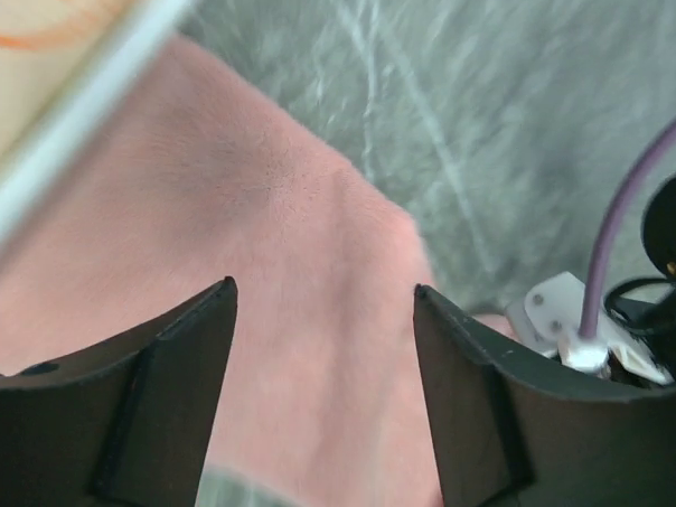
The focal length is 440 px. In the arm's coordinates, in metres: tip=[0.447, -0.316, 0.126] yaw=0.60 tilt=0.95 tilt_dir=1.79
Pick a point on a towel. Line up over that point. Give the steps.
Towel: at (202, 187)
Going straight down, the gripper lands at: (245, 268)
Offset right in the image ≈ -0.024 m
Offset up in the image ≈ 0.043 m
Image right, in the arm's axes = (cos(yaw), sin(yaw)) = (cos(0.60), sin(0.60)) = (0.825, 0.565)
Image up, in the arm's axes = (-sin(yaw), cos(yaw)) = (-0.565, 0.825)
Move = offset right * image right + offset up * image up = -0.024 * (0.825, 0.565) + 0.043 * (-0.565, 0.825) = (-0.044, 0.022) m
Goal = tip + move = (0.447, -0.316) + (-0.044, 0.022) = (0.403, -0.294) m
Length of the move = sqrt((-0.044)^2 + 0.022^2) = 0.049 m
Lined up to begin with (within 0.02 m)? 0.049 >= 0.02, so no
